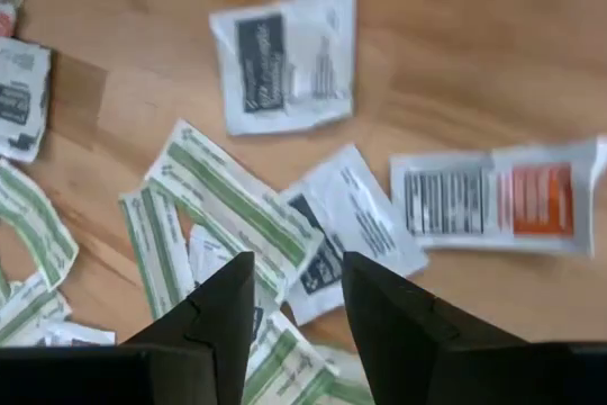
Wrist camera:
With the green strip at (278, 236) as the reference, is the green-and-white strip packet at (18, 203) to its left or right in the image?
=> left
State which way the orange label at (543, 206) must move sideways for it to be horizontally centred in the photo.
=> left
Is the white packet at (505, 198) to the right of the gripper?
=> yes
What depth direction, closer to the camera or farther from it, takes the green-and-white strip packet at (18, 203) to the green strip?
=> closer
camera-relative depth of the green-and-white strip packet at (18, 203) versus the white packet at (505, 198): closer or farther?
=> farther
